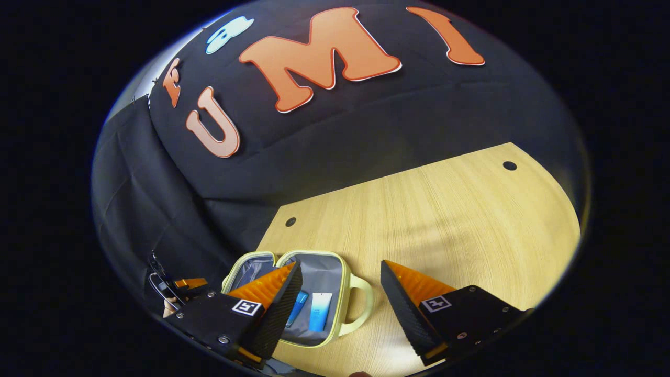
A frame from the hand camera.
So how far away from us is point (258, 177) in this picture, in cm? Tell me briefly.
It's roughly 60.8 centimetres from the lens.
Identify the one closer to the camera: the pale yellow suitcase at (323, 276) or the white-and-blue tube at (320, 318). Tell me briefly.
Going with the white-and-blue tube.
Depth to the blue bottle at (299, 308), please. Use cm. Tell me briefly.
About 30.1 centimetres from the camera.
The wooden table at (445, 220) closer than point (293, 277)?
No
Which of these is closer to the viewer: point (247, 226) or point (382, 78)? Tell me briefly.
Point (382, 78) is nearer the lens.
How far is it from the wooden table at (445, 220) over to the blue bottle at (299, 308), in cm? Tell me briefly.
I get 42.6 centimetres.
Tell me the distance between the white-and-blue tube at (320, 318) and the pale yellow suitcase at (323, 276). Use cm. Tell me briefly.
Looks like 12.4 centimetres.
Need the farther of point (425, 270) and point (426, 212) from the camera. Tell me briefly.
Point (426, 212), it's more distant.
